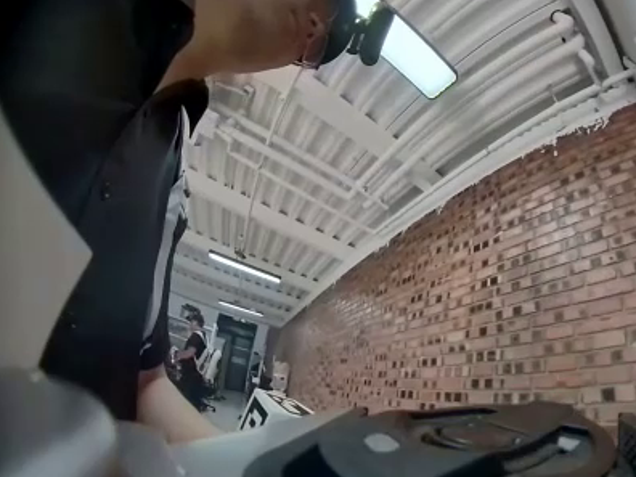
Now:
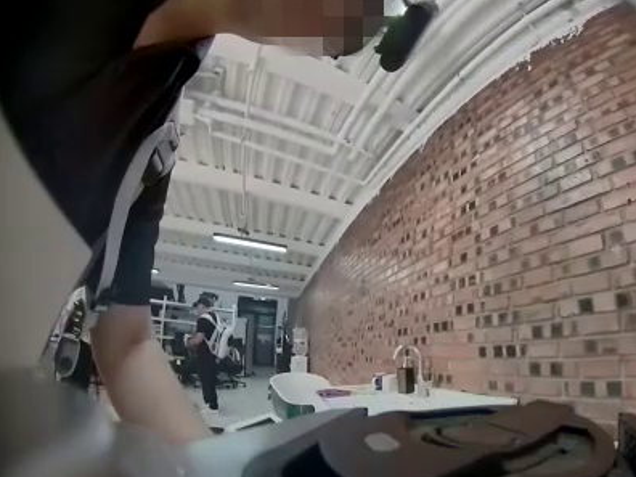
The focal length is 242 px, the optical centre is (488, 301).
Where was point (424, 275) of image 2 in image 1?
[437, 341]
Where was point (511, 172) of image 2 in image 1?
[536, 256]
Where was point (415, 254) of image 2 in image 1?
[427, 317]
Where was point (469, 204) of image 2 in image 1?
[491, 279]
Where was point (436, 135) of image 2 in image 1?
[455, 201]
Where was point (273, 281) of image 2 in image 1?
[258, 307]
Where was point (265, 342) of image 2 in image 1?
[239, 367]
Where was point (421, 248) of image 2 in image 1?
[434, 312]
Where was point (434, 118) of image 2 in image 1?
[455, 183]
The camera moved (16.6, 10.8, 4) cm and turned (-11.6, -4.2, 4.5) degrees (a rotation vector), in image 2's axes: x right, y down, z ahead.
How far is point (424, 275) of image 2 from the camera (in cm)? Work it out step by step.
Same point in image 1: (437, 341)
Lens distortion: small
With the camera's turn undone = (437, 341) rotated by (11.6, 4.2, -4.5) degrees = (457, 295)
Disparity in x = 457 - 424 = 33 px
Pixels from centre = 457 - 488 = -31 px
Depth = (focal length * move right - pixels from centre * move ahead) / disparity = (242 * 16.6 - (-31) * 4) / 33 = (4017.2 - (-124)) / 33 = 4141.2 / 33 = 125.5 cm
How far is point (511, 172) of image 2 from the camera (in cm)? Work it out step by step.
Same point in image 1: (536, 256)
Lens distortion: too large to triangulate
Depth ~ 92.6 cm
